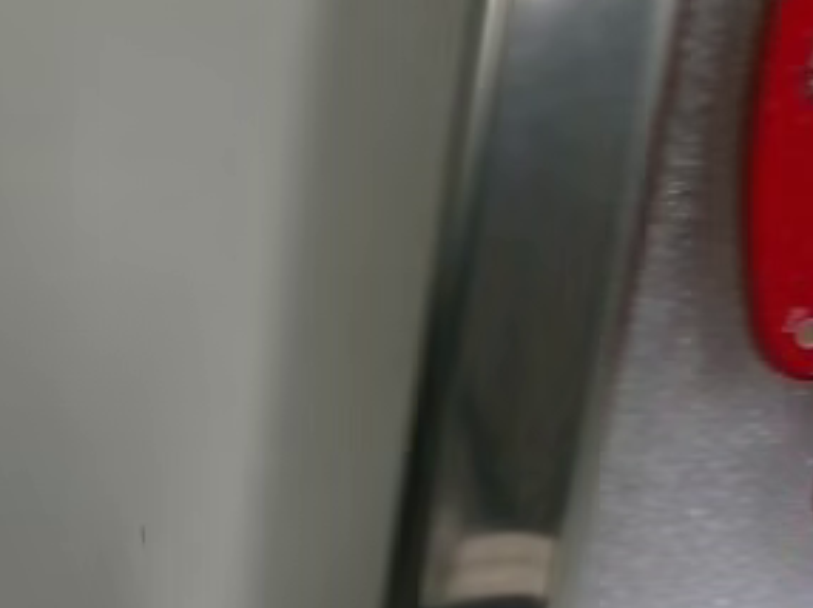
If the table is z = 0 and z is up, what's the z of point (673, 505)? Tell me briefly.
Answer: Point (673, 505) is 0.0 centimetres above the table.
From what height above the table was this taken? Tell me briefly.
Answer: The lens's height over the table is 9.5 centimetres.
